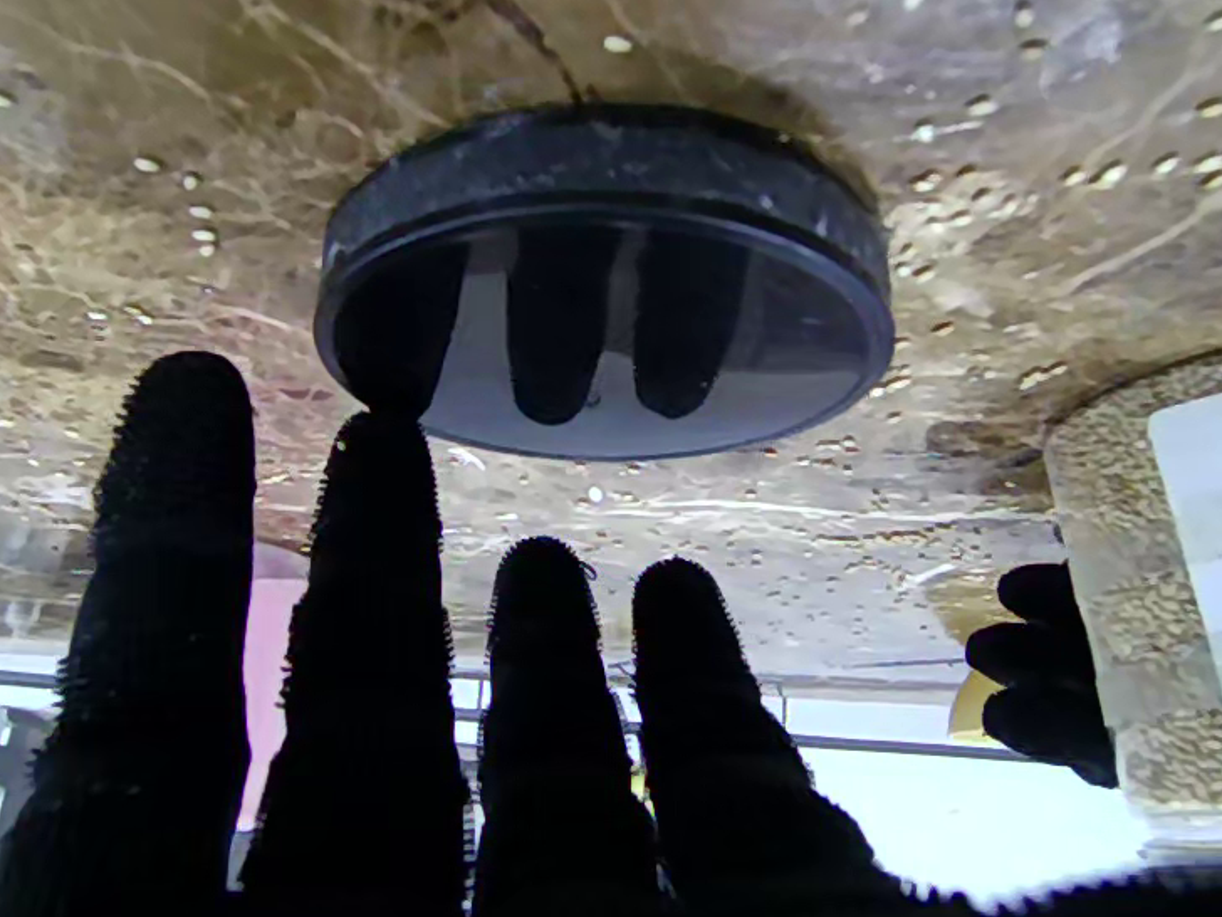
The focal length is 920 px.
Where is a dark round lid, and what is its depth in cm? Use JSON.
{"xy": [608, 264], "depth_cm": 11.1}
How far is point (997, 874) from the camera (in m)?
0.712
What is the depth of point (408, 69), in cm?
10.5
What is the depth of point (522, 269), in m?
0.113
